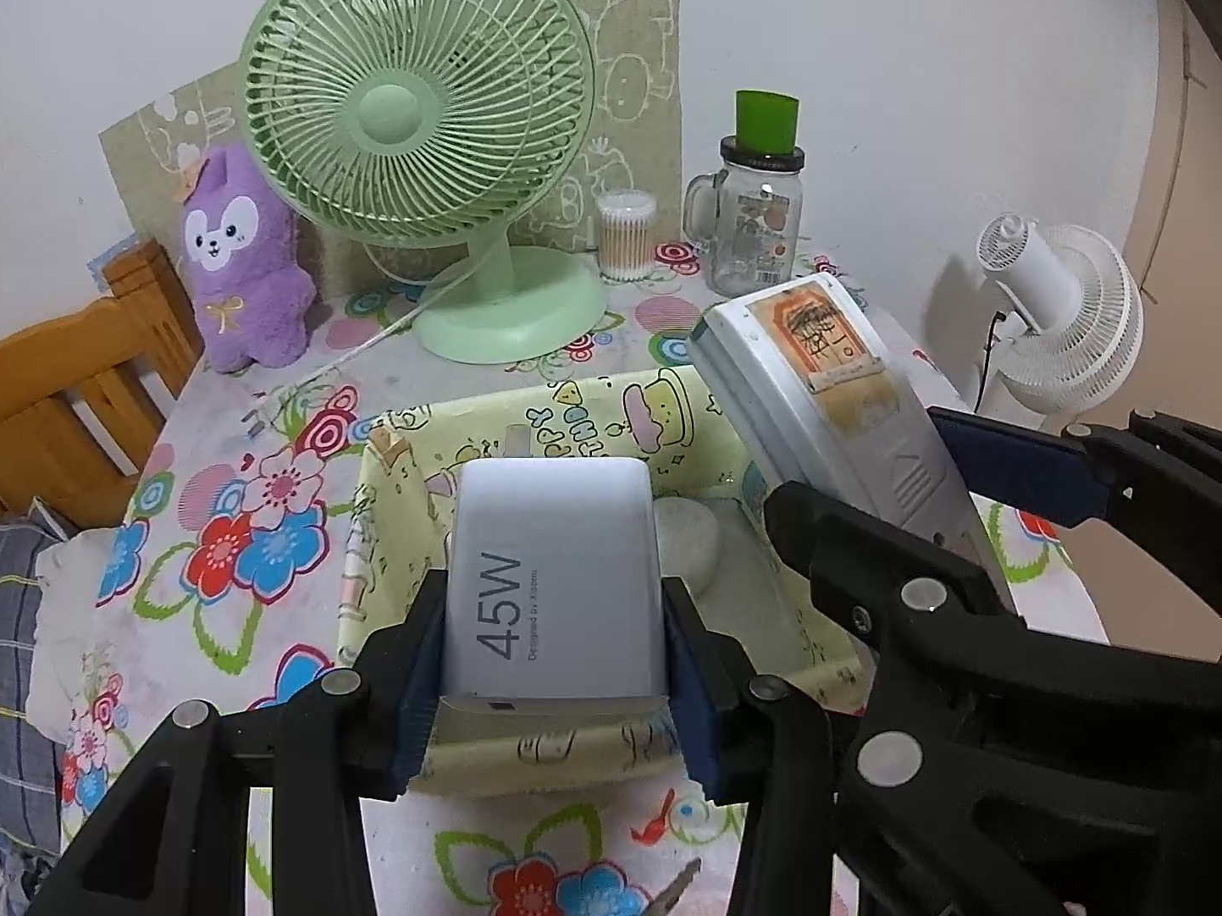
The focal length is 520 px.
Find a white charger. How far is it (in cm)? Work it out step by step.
Position in the image: (551, 582)
Edge pixels: (447, 586), (659, 584)
Size in the image = sqrt((659 - 447)^2 + (586 - 584)^2) = 212 px
Actual size: about 4.4 cm
Distance = focal length * actual size / size in the image = 520 * 4.4 / 212 = 10.8 cm
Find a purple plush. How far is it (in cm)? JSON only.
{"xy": [250, 288], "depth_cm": 39.1}
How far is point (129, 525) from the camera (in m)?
0.328
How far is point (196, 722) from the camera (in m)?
0.060
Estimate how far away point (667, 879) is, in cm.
16.3
